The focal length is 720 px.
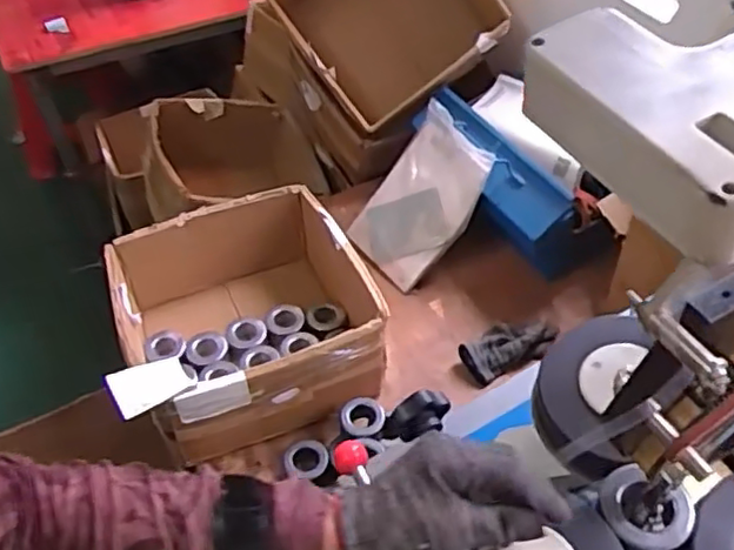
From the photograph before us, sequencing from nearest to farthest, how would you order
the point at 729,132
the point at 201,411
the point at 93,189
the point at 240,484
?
the point at 729,132 < the point at 240,484 < the point at 201,411 < the point at 93,189

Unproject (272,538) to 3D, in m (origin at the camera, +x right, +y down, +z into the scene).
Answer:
(-0.058, 0.163, 0.444)

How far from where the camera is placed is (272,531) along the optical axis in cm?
44.2

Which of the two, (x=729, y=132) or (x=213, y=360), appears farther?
(x=213, y=360)

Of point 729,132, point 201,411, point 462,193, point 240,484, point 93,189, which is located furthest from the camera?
point 93,189

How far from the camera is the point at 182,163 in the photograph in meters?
1.631

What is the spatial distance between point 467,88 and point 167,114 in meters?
0.630

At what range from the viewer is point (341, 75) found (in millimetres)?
1302

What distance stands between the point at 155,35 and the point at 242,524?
1540mm

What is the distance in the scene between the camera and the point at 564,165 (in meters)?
1.124

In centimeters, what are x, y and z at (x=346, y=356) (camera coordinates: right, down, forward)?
(-2.7, 10.9, 95.9)

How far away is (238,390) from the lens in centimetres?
90.2

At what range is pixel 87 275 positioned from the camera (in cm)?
210.8

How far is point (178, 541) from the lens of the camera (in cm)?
44.7

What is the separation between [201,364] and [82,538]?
63.7 cm

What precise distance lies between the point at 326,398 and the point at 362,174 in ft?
1.784

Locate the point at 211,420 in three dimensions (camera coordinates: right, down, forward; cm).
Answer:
(-20.0, 18.6, 92.4)

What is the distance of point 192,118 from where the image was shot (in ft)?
5.123

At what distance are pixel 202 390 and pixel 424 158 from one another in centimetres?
57.4

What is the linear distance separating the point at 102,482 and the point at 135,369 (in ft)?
1.456

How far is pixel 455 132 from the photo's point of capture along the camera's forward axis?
46.40 inches

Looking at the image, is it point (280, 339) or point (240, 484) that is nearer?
point (240, 484)
